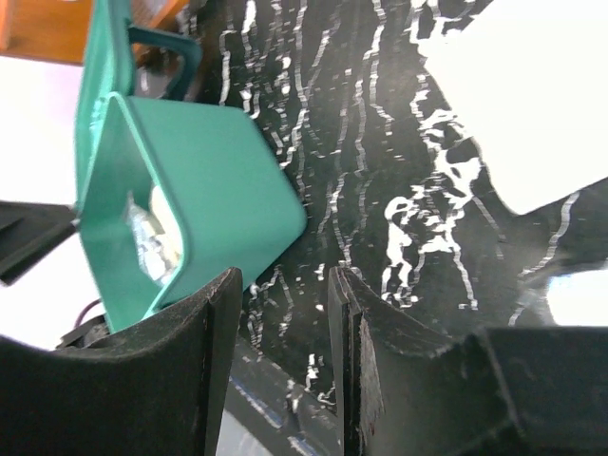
The camera sees pixel (x=578, y=136) at a depth of 18.7 cm.
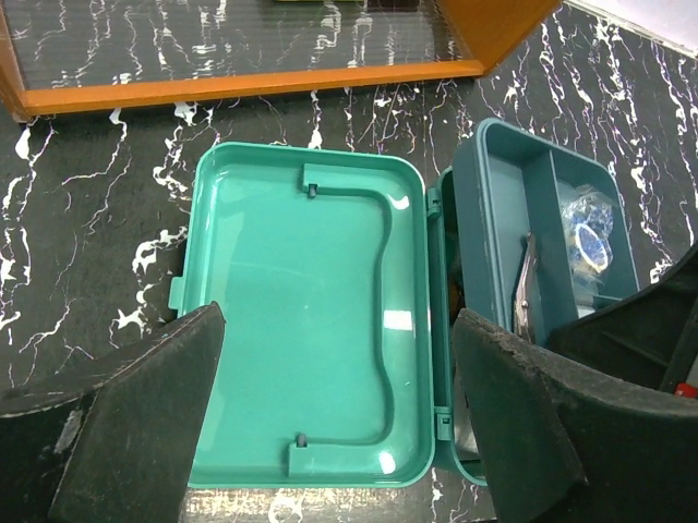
The camera sees pixel (x=657, y=340) at a depth of 21.3 cm.
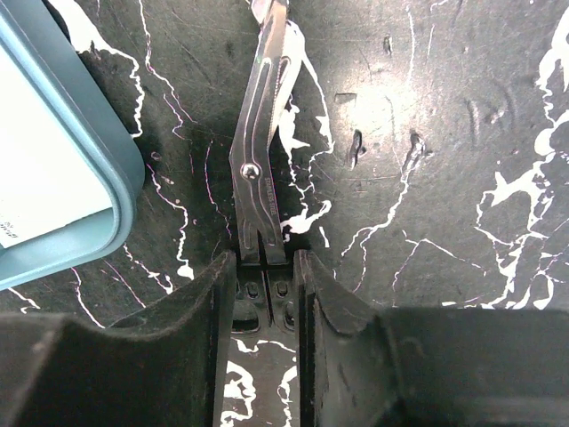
The camera sees pixel (x=151, y=87) at a depth of 11.2 cm.
